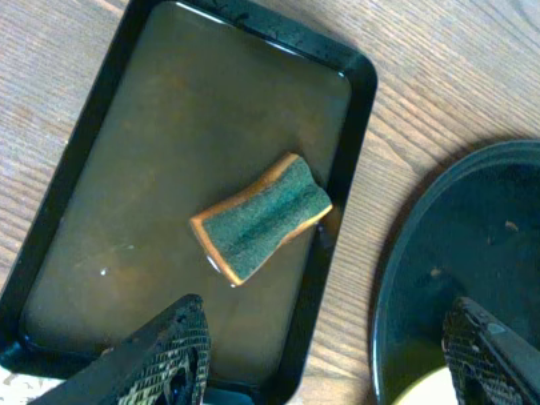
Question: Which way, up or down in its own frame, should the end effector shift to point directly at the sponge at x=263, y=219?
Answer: In the tool frame, the vertical direction toward the sponge at x=263, y=219 is down.

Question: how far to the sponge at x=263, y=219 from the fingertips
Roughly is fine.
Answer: The gap between the jaw tips and the sponge at x=263, y=219 is about 22 cm.

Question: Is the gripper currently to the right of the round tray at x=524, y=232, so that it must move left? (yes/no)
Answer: No.

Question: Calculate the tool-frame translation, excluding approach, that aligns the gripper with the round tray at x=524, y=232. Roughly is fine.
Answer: The sideways and vertical offset from the gripper's axis to the round tray at x=524, y=232 is 19 cm right and 17 cm down.

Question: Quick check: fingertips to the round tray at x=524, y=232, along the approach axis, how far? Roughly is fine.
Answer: Only counting the approach direction, the round tray at x=524, y=232 is forward of the fingertip plane by 28 cm.

